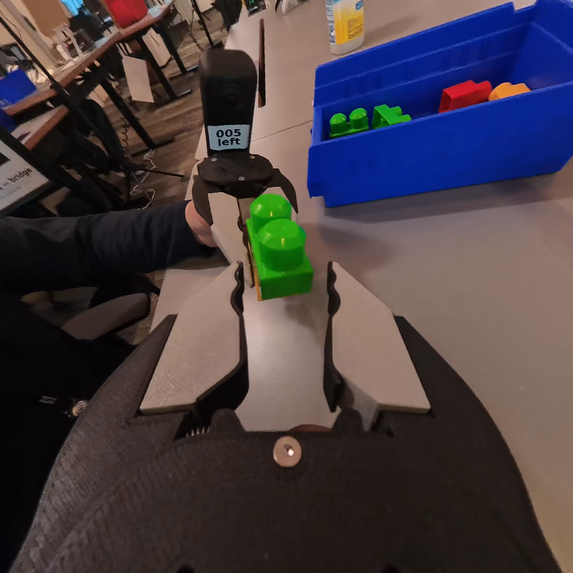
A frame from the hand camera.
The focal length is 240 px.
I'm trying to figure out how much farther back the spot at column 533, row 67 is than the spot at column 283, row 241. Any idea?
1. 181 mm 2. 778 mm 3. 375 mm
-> 1
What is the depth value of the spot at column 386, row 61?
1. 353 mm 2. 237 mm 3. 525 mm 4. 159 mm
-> 1
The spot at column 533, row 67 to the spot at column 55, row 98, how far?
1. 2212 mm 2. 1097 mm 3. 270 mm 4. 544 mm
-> 1
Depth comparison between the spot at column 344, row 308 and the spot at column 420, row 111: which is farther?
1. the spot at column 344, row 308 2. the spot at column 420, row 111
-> 2
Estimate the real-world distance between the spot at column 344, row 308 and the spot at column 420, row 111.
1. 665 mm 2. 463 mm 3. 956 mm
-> 2
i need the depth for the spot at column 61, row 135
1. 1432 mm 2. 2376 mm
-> 1
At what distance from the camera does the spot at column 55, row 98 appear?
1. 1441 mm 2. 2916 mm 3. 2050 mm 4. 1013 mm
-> 1
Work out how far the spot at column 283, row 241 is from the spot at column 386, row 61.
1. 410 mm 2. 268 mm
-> 1
